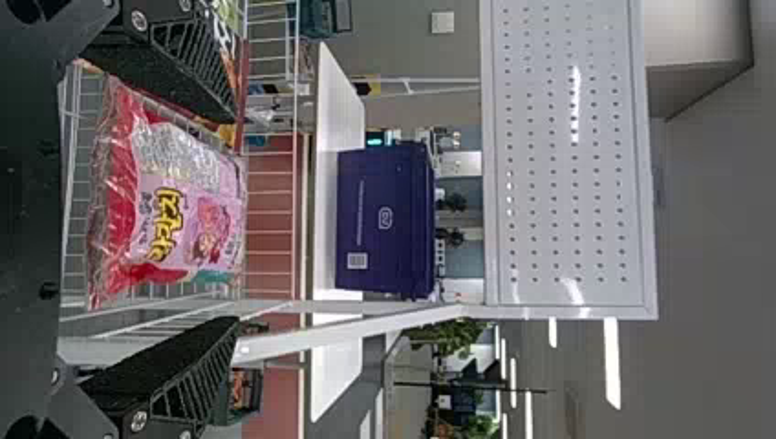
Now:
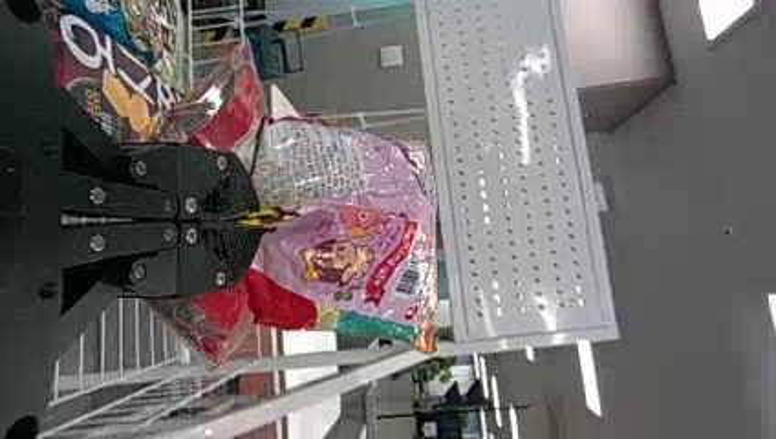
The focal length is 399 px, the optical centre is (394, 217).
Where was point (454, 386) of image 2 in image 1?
[473, 364]
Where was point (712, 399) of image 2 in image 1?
[745, 409]
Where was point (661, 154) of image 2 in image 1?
[725, 147]
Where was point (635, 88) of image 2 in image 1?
[706, 72]
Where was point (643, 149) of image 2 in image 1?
[705, 140]
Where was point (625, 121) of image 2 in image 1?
[688, 108]
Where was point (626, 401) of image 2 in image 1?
[649, 399]
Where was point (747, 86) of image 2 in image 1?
out of view
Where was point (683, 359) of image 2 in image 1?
[717, 364]
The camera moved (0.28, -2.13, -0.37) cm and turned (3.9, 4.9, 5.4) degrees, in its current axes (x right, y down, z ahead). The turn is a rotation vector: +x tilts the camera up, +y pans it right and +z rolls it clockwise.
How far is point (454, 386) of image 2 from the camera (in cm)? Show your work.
Match in image 1: (473, 364)
Lens distortion: small
Without the rotation = (473, 364) rotated by (-3.9, -4.9, -5.4) degrees = (455, 387)
Shift in x = 455 - 454 = 1 px, too small to triangulate
Depth ≈ 707.2 cm
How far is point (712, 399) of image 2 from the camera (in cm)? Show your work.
Match in image 1: (745, 409)
Lens distortion: small
Without the rotation = (745, 409) rotated by (-3.9, -4.9, -5.4) degrees = (715, 397)
Shift in x = 715 - 712 = 3 px, too small to triangulate
Depth ≈ 214.8 cm
